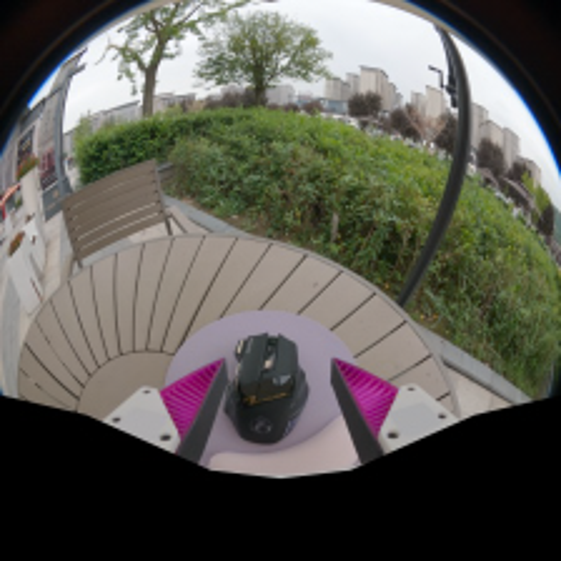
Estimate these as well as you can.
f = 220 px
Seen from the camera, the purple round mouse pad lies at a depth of 27.0 centimeters.
